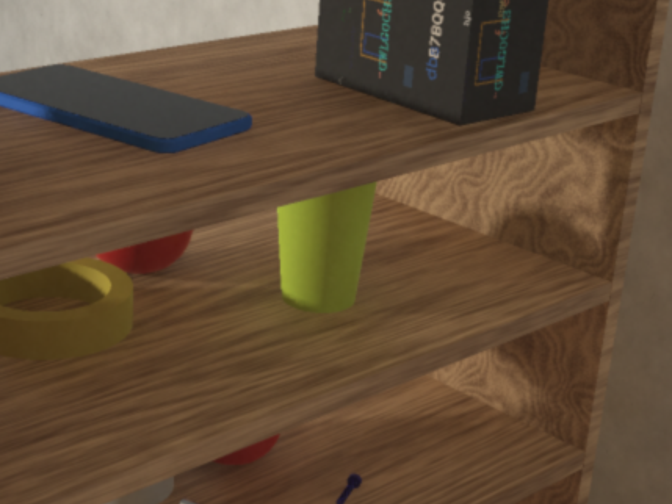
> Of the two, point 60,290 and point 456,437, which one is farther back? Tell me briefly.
Point 456,437 is the more distant one.
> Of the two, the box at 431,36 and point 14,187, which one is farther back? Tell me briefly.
The box at 431,36 is the more distant one.
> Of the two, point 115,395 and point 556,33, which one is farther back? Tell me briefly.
Point 556,33 is the more distant one.
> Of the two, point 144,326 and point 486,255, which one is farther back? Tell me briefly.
Point 486,255 is the more distant one.
